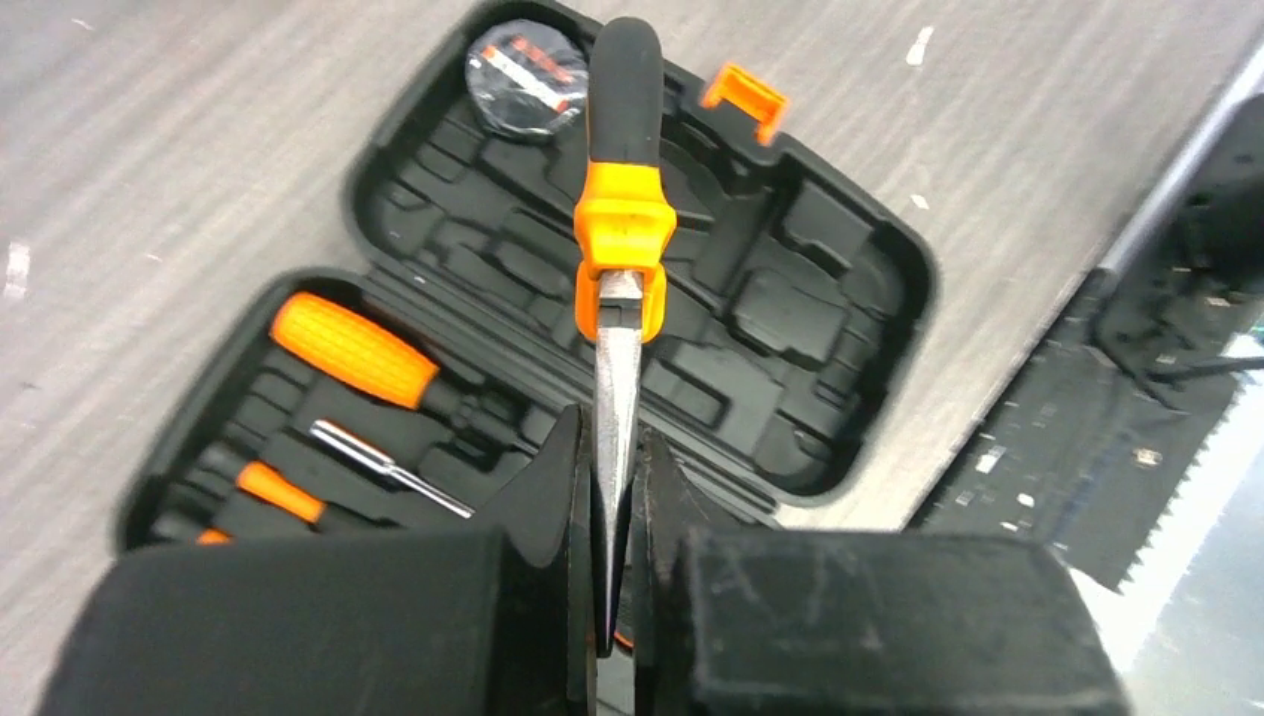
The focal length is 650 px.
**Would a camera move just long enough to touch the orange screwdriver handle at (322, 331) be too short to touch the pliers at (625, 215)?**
no

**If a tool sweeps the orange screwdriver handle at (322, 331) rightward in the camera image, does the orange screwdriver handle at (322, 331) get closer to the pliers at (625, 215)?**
yes

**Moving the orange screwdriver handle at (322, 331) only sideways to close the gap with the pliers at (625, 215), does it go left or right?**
right

